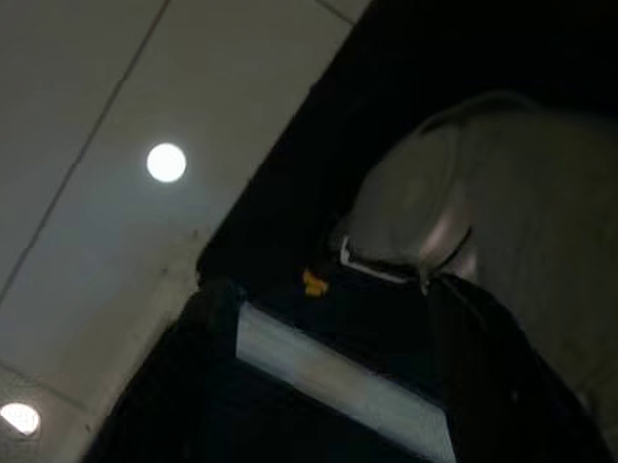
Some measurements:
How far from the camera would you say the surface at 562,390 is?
7.5 centimetres

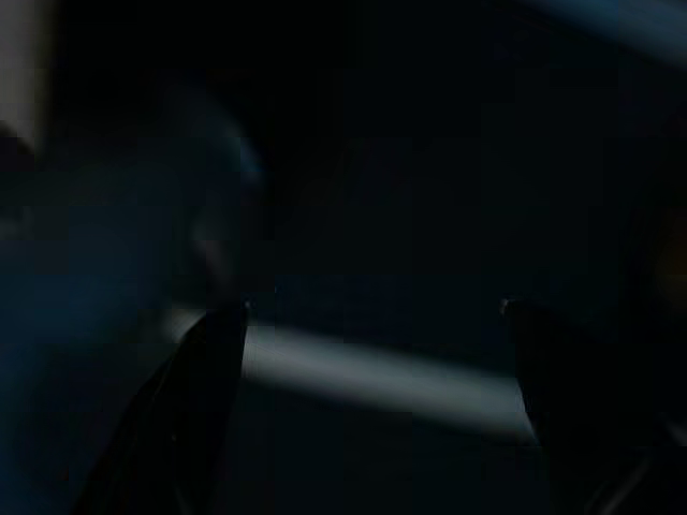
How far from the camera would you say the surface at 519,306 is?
10.0 centimetres

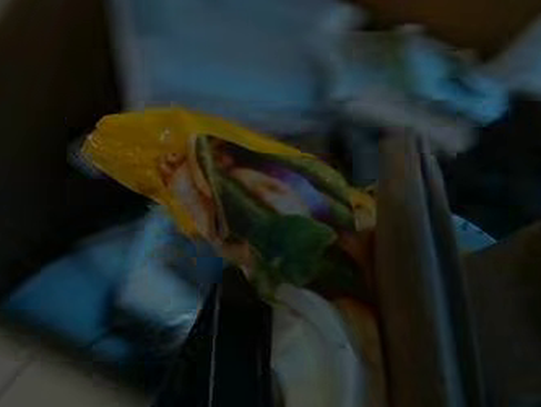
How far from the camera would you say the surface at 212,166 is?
9.1 centimetres

